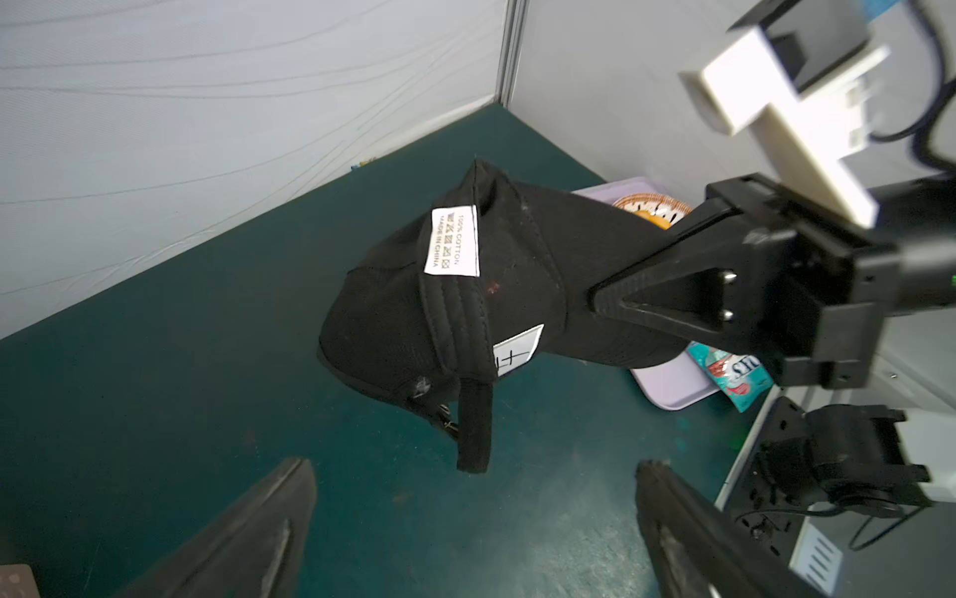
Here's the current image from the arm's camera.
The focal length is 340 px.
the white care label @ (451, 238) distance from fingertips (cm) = 8.6
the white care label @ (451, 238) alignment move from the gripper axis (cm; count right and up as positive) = (-0.9, 4.1)
